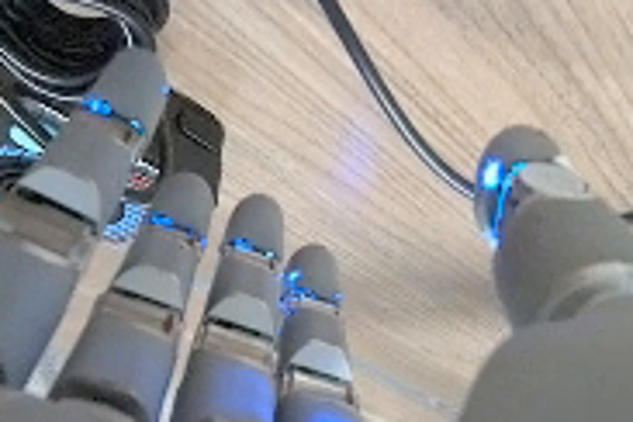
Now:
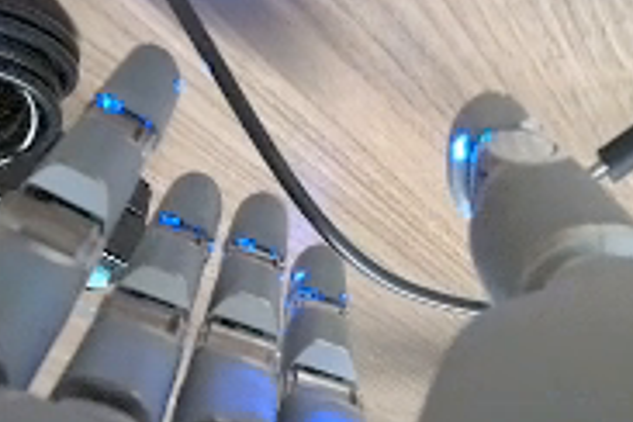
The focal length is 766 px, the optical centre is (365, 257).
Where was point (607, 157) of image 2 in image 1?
out of view
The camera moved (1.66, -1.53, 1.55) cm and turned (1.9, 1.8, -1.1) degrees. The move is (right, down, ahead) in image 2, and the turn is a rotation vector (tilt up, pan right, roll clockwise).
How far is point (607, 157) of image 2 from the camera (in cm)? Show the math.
Same point in image 1: out of view, so can't triangulate
Depth by eye ≈ 16.0 cm
